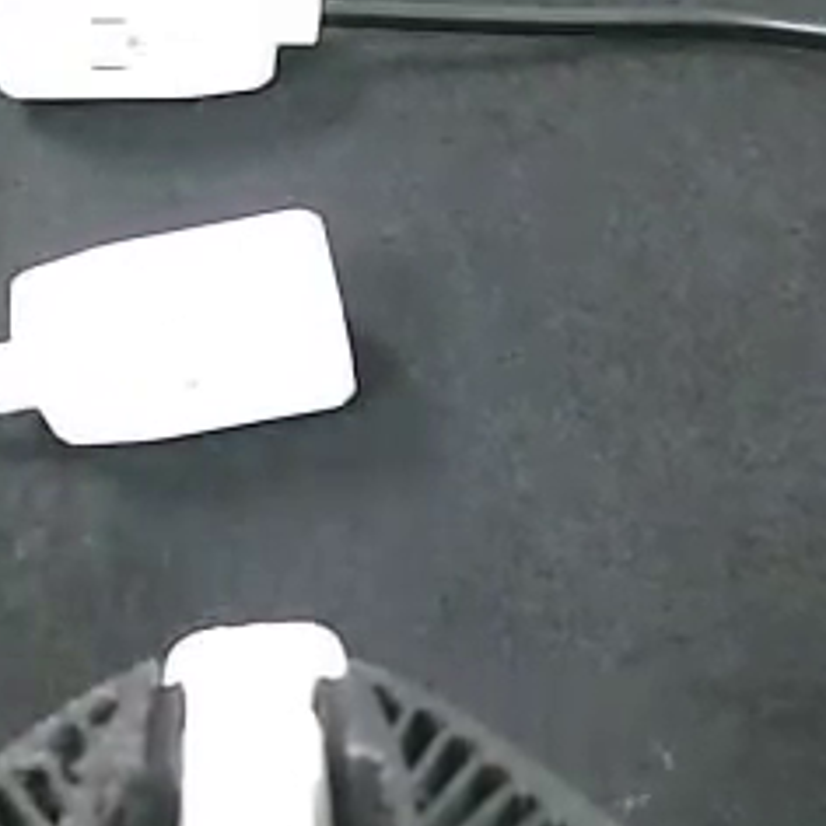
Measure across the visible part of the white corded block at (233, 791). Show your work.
True span ≈ 1.1 cm
Edges: (180, 791), (327, 791)
Span in the image = 327 - 180 = 147 px
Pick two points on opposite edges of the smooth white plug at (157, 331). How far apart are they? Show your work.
True span ≈ 3.0 cm
Edges: (139, 238), (177, 434)
Span in the image = √((177 - 139)² + (434 - 238)²) = 200 px
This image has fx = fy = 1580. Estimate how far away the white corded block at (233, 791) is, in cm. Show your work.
Distance = focal length · true span / span in the image = 1580 · 1.1 / 147 = 11.8 cm
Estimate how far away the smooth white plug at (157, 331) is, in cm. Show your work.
Distance = focal length · true span / span in the image = 1580 · 3.0 / 200 = 23.7 cm
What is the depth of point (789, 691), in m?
0.227
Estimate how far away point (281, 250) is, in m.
0.233
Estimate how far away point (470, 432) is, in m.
0.246
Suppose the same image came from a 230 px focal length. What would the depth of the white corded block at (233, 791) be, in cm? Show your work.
Distance = focal length · true span / span in the image = 230 · 1.1 / 147 = 1.7 cm
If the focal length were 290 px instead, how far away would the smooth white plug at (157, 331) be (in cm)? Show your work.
Distance = focal length · true span / span in the image = 290 · 3.0 / 200 = 4.3 cm
